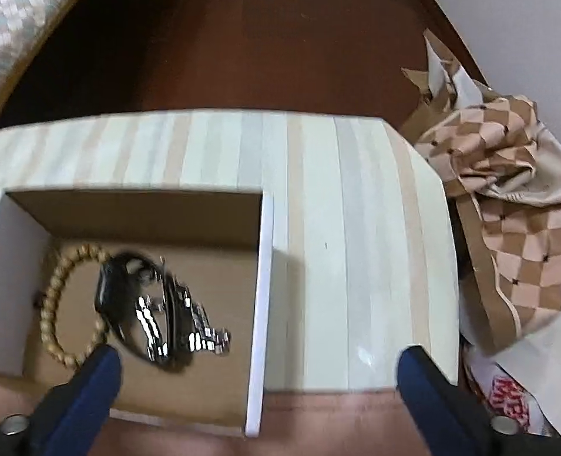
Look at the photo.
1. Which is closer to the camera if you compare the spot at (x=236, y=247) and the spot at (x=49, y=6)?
The spot at (x=236, y=247).
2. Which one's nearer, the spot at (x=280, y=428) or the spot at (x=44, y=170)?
The spot at (x=280, y=428).
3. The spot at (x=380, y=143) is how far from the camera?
About 11.1 inches.
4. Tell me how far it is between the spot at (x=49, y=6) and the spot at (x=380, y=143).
About 25.4 inches.
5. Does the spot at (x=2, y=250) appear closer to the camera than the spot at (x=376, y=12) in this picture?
Yes.
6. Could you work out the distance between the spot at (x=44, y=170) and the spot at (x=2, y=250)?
About 4.5 inches.
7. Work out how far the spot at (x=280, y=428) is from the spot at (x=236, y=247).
About 4.7 inches.
